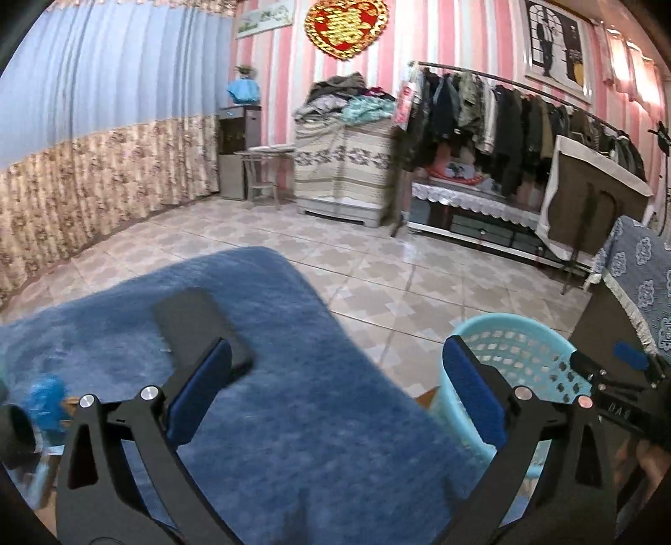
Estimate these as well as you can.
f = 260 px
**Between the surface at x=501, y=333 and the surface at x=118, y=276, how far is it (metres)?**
1.83 m.

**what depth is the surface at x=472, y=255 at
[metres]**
1.69 m.

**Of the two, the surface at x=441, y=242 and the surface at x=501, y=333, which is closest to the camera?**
The surface at x=501, y=333.

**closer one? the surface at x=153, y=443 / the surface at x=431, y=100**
The surface at x=153, y=443.

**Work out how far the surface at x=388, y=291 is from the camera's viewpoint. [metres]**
1.25 m.

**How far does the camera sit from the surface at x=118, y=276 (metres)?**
1.20 m.

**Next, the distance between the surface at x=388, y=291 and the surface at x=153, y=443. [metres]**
1.25 m.

